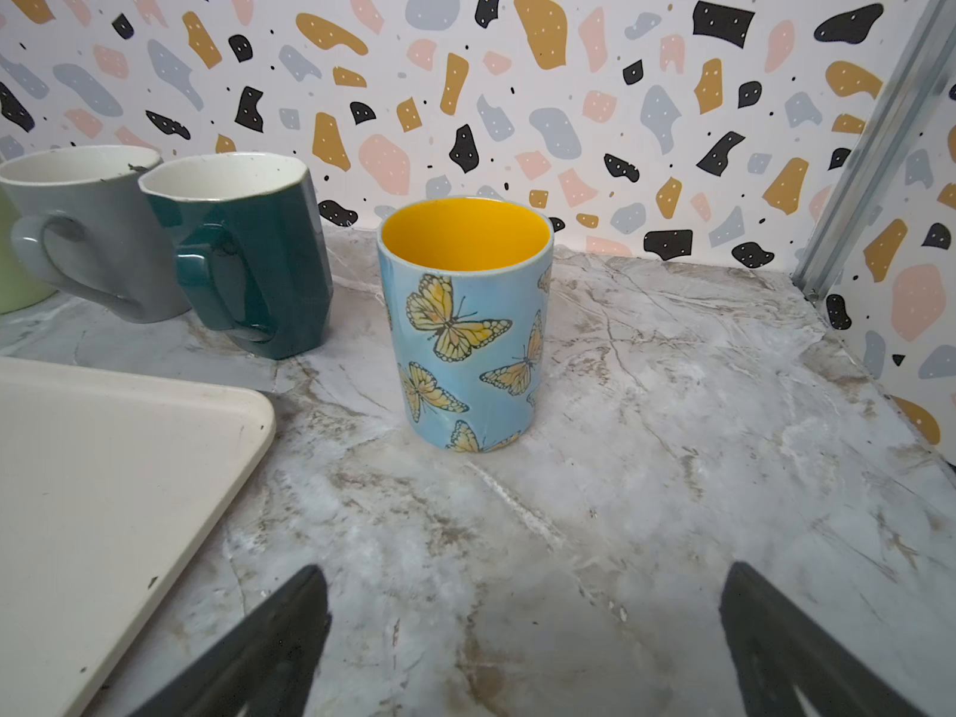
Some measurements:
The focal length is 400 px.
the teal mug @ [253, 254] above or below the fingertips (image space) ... above
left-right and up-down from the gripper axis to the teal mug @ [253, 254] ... left: 160 mm, then up: 33 mm
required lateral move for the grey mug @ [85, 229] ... left
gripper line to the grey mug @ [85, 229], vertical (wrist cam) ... up: 42 mm
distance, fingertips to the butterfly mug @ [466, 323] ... 107 mm
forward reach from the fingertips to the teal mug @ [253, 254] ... 168 mm
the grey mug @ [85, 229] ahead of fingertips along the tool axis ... 195 mm
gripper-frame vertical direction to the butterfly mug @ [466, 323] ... up
